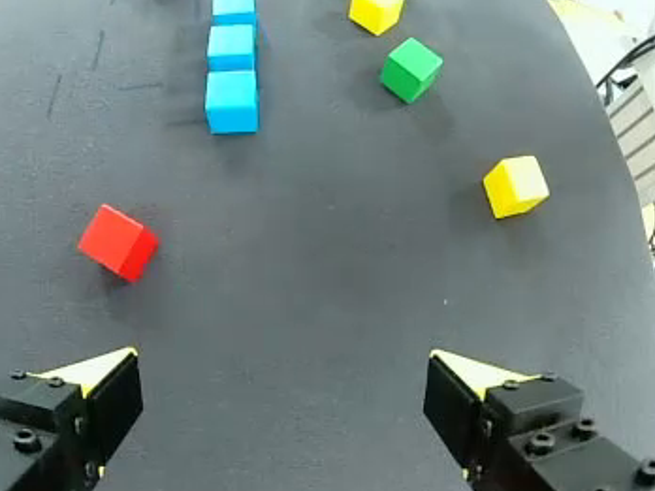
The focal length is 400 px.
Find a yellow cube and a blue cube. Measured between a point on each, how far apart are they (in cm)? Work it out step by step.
Yellow cube: pixel (516, 189), depth ≈ 21.5 cm
Blue cube: pixel (232, 98), depth ≈ 23.3 cm
Offset in the image plane ≈ 18.4 cm
Depth offset = 23.3 − 21.5 = 1.8 cm
Total distance = √(offset in the image plane² + depth offset²) = √(18.4² + 1.8²) = 18.5 cm
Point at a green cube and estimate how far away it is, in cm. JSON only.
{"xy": [411, 66], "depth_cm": 24.6}
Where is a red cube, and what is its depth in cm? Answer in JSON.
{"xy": [119, 241], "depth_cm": 20.2}
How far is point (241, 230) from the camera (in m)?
0.24
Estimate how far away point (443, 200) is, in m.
0.24
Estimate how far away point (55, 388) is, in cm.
7.0
